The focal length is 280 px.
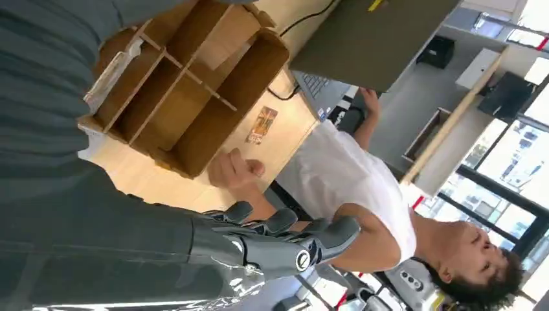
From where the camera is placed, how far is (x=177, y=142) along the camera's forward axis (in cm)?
36.1
